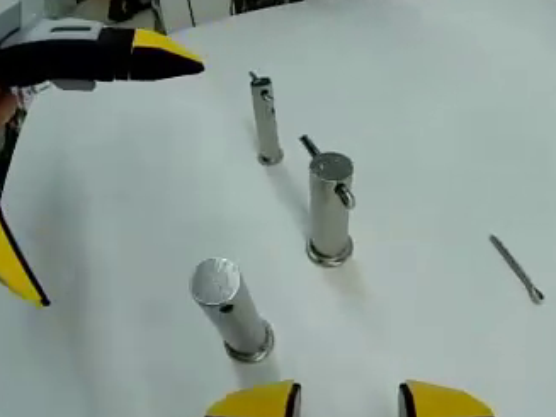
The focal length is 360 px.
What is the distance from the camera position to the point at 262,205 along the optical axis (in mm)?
232

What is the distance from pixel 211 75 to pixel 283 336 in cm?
28.1

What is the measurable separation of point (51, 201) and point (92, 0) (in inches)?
190.01

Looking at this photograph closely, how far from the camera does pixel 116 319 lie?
190 millimetres

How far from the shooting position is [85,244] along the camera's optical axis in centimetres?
22.8

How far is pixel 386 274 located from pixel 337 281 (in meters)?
0.03

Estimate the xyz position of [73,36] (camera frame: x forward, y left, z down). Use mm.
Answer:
(173, 125, -102)

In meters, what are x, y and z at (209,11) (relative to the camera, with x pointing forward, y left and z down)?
(1.781, 0.411, -1.097)

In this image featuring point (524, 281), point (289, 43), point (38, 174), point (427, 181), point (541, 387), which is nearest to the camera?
point (541, 387)

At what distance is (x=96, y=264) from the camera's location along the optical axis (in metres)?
0.22

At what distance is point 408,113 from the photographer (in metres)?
0.28

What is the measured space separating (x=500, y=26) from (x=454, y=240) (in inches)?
17.73

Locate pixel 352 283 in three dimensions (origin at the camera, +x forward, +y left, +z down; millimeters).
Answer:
(189, -40, 41)

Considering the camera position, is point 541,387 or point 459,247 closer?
point 541,387

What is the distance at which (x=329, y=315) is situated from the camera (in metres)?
0.18

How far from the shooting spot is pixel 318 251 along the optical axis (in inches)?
7.75

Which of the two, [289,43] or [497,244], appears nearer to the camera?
[497,244]

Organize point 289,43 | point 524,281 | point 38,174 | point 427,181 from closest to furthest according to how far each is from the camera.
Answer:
point 524,281 → point 427,181 → point 38,174 → point 289,43

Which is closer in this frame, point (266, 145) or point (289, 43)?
point (266, 145)

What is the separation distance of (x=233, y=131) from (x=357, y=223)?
13.2 centimetres

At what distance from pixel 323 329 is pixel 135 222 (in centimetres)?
14.6

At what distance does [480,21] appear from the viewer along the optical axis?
438 mm

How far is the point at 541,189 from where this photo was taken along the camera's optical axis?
216 millimetres
